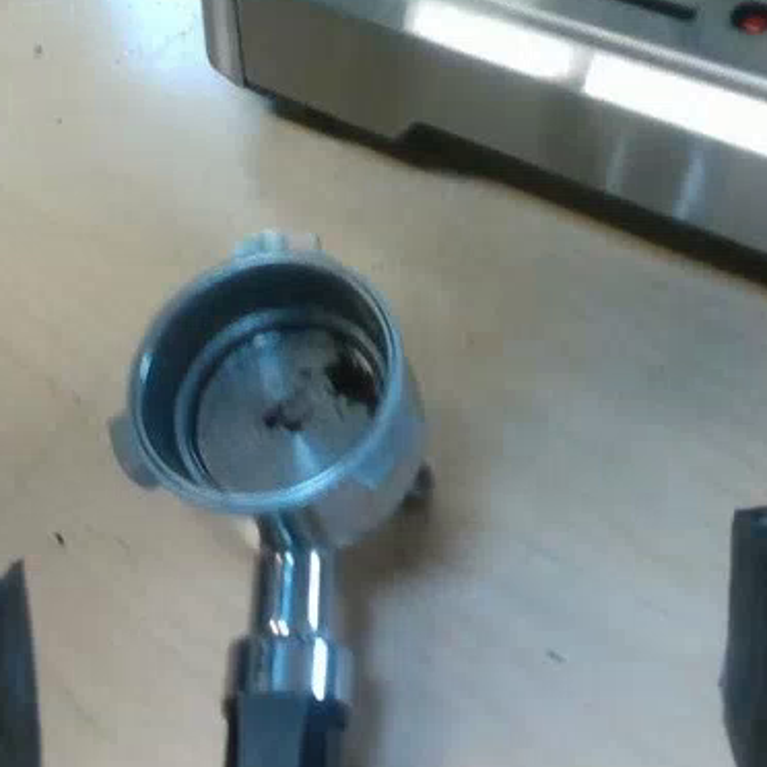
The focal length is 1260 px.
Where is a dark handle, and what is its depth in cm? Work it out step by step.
Pixel: (285, 737)
Opposite edges: (227, 754), (339, 759)
Apparent span = √((339 − 227)² + (759 − 754)²) = 112 px
Real span ≈ 2.2 cm
Depth = focal length × real span / apparent span = 1260 × 2.2 / 112 = 24.8 cm
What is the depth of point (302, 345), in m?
0.279
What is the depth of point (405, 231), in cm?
35.7
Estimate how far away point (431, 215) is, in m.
0.358
